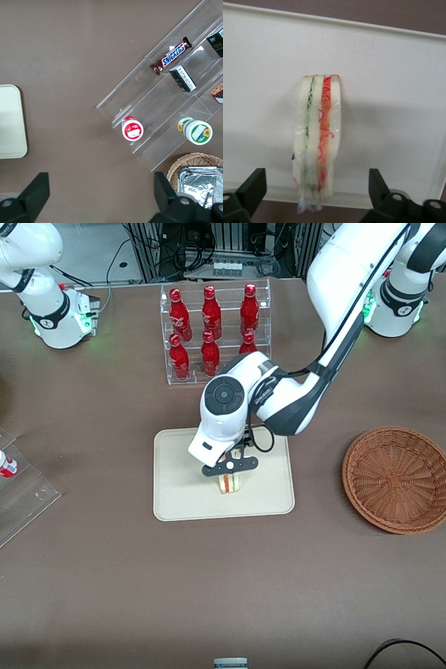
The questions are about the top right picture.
* **more remote of the sandwich located at x=317, y=144 and the point at x=241, y=90:** point at x=241, y=90
* **more remote of the point at x=303, y=54 and the point at x=334, y=98:** point at x=303, y=54
* **the point at x=241, y=90 distance from the sandwich located at x=317, y=144 (cm):** 13.7
* **the point at x=255, y=8 depth from viewpoint (cm):** 21.4
* **the point at x=300, y=91 depth (cm):** 20.1
